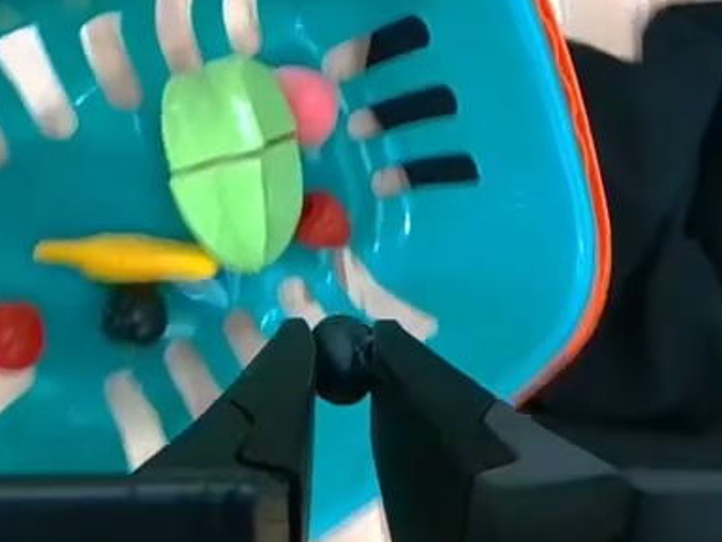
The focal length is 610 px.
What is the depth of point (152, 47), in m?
0.23
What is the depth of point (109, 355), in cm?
23.7
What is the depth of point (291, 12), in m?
0.24
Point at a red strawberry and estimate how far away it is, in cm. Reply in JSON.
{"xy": [321, 233], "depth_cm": 24.3}
